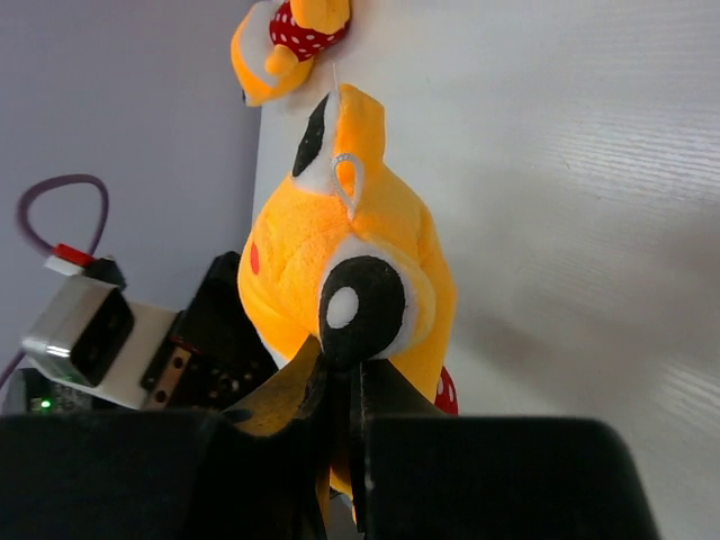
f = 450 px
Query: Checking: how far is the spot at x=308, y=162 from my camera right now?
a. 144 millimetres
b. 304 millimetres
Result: a
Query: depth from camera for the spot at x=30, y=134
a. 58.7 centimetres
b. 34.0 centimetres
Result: a
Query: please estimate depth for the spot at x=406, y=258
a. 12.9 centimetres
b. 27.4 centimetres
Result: a
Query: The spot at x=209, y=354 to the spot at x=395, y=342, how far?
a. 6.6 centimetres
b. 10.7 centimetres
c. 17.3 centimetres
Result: c
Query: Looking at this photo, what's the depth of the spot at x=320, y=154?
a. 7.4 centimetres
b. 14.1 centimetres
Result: b
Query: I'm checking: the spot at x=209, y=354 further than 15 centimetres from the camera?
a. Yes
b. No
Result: a
